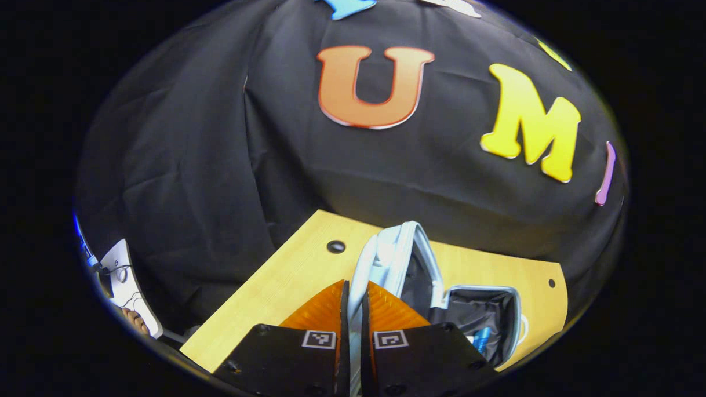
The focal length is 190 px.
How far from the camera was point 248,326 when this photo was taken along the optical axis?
0.236m

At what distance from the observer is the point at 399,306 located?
9.1 centimetres

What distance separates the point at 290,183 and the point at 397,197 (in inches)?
14.35

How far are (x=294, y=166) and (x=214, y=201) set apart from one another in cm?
33.3

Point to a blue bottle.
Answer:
[481,339]

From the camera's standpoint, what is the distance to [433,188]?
1.431ft

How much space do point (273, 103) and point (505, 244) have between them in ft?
2.850

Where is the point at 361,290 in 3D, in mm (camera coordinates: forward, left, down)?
(118, -6, 75)

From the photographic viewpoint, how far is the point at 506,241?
15.91 inches

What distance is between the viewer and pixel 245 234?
631 millimetres

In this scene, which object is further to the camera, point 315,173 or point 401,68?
point 315,173

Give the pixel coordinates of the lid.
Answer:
(401,250)

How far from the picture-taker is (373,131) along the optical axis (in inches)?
16.94

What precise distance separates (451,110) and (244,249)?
884mm

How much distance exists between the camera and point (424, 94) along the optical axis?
0.342 meters

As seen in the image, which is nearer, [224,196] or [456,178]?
[456,178]

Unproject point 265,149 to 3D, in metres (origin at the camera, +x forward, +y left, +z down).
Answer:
(0.549, 0.295, -0.187)

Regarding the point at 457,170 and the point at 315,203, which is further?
the point at 315,203

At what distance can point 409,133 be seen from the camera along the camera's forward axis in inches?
15.79
